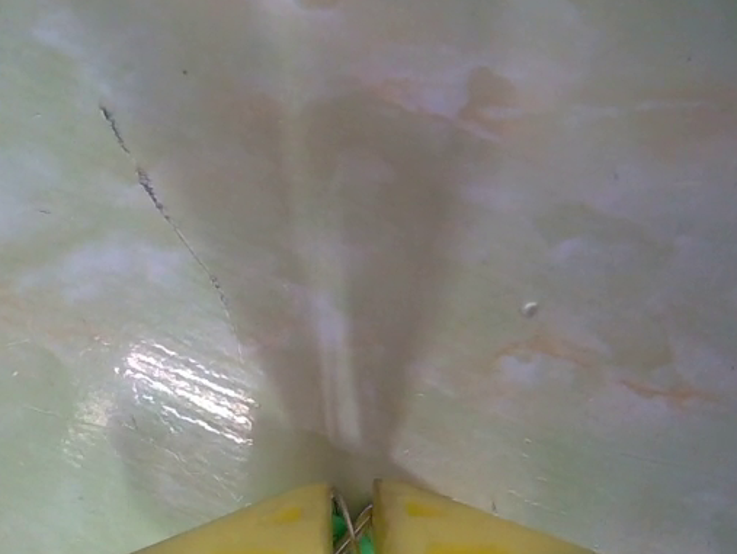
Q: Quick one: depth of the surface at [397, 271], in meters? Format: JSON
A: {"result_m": 0.089}
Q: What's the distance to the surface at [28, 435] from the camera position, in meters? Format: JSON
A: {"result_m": 0.099}
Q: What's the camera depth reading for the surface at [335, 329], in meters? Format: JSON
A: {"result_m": 0.092}
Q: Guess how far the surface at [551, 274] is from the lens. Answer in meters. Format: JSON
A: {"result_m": 0.088}
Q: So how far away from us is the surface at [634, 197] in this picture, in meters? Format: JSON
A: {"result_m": 0.085}
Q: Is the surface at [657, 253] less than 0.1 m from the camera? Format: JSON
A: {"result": true}
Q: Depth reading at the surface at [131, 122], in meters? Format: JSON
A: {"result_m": 0.088}
